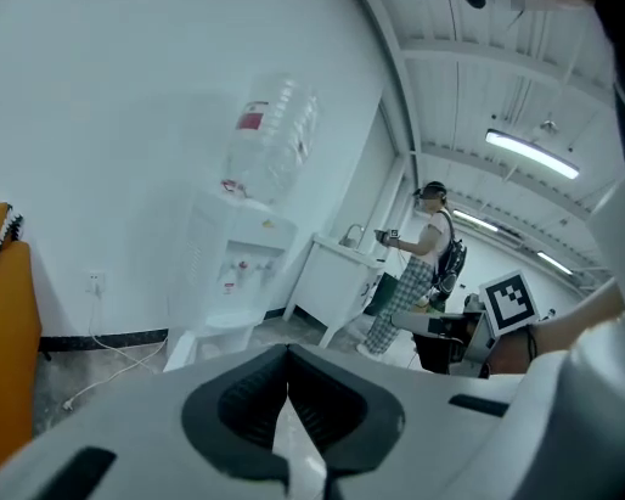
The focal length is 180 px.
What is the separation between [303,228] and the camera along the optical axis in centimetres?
136.3

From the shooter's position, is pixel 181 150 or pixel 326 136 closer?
pixel 181 150

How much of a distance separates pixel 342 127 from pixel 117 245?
1.513 metres

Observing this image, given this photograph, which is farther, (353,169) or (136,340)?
(353,169)

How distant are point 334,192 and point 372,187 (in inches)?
55.51

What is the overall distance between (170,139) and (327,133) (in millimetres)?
979

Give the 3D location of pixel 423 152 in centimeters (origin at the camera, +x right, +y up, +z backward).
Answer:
(198.1, 168.8, -284.1)

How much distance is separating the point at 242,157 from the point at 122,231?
51.8 cm

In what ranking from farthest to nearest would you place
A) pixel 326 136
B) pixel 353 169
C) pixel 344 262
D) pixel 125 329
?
pixel 353 169
pixel 344 262
pixel 326 136
pixel 125 329

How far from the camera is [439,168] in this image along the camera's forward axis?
315.1cm

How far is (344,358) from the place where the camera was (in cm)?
8.7

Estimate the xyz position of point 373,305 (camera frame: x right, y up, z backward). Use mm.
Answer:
(918, -816, -2626)

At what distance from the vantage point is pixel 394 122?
7.301 ft

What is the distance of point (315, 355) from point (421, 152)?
3806 mm

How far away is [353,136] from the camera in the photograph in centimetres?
140.1

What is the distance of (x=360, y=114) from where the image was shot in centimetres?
135.9

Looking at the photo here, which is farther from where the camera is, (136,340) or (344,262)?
(344,262)

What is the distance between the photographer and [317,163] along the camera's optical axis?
1188 mm

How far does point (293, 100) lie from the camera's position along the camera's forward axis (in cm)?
50.7

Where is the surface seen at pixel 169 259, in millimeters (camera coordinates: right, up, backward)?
(-611, -39, -646)

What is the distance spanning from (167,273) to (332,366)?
868 millimetres

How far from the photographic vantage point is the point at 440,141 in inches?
98.09

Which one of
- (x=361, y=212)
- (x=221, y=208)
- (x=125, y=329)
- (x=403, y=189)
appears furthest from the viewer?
(x=403, y=189)
